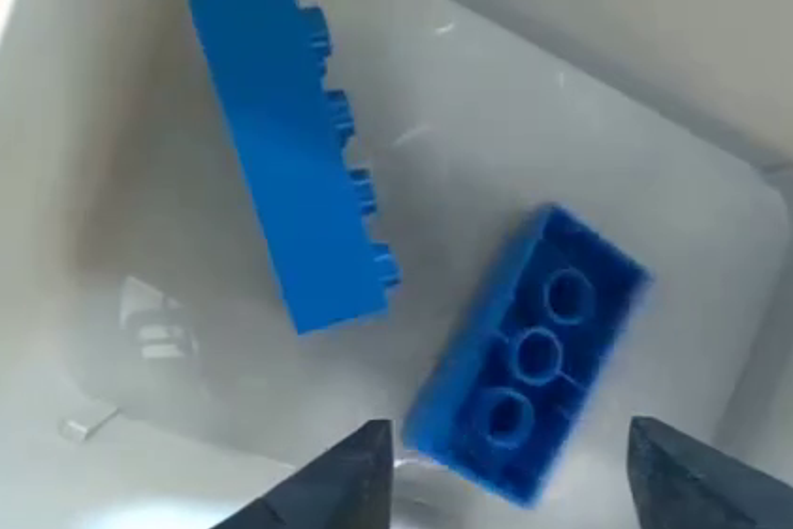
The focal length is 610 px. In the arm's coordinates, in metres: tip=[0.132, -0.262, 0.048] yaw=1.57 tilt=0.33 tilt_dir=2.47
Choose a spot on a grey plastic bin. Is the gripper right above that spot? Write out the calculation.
Grey plastic bin: pixel (750, 262)
Spot straight below the gripper: (469, 401)
Gap right in the image ~ 0.090 m
Gap up in the image ~ 0.035 m
Image right, in the arm's axes = (cos(yaw), sin(yaw)) = (cos(1.57), sin(1.57)) = (0.001, 1.000)
Image up, in the arm's axes = (-sin(yaw), cos(yaw)) = (-1.000, 0.001)
Move = gap right * image right + gap up * image up = 0.090 * (0.001, 1.000) + 0.035 * (-1.000, 0.001) = (-0.035, 0.090) m
Target = tip + move = (0.132, -0.262) + (-0.035, 0.090) = (0.097, -0.172) m
Length of the move = sqrt((-0.035)**2 + 0.090**2) = 0.097 m
Lined up (within 0.02 m)? 0.097 >= 0.02, so no
